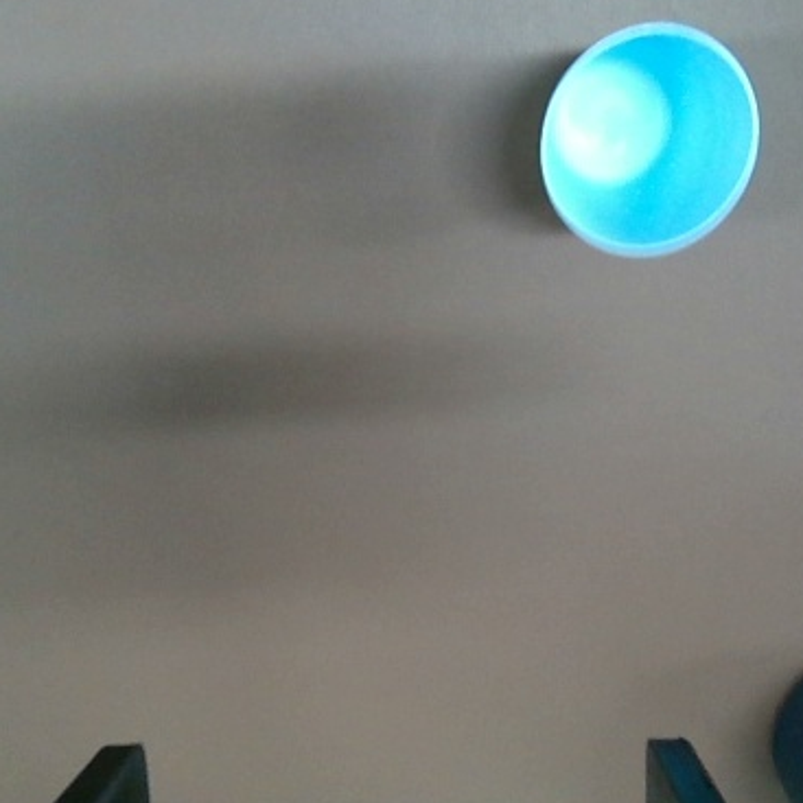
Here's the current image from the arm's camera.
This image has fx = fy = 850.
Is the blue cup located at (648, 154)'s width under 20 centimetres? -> yes
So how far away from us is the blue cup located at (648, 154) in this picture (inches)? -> 14.0
